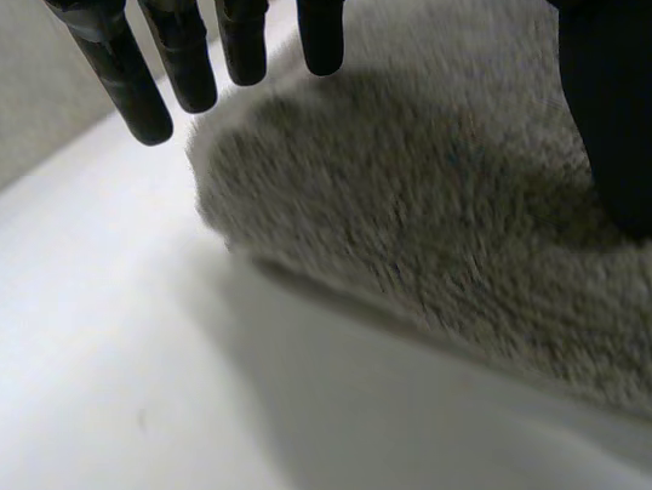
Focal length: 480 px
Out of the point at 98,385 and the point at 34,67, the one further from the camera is the point at 34,67.
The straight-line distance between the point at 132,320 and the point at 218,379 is 7cm.
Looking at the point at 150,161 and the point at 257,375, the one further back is the point at 150,161.
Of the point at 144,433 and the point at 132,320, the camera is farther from the point at 132,320.
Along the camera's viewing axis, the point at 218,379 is 17cm out.
